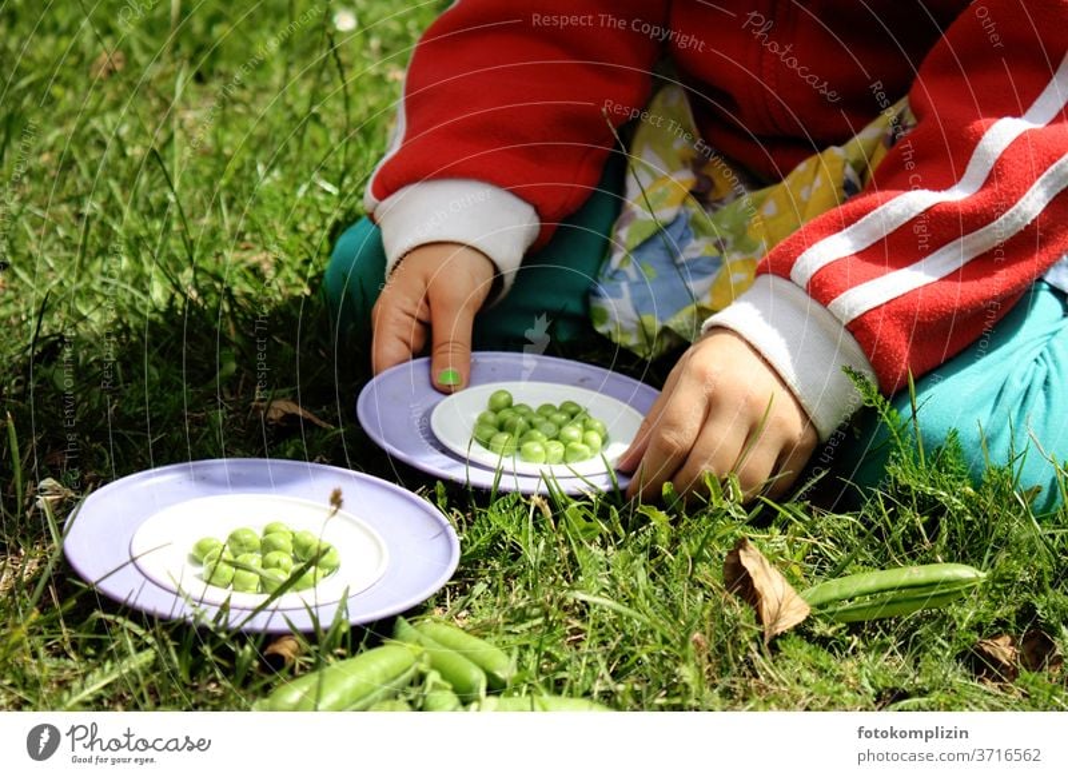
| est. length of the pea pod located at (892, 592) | 6.8cm |
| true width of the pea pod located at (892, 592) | 1.7cm |
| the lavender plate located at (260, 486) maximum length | 15.1cm |
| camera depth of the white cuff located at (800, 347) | 80.8cm |
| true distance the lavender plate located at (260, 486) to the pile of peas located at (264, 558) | 7.0cm |
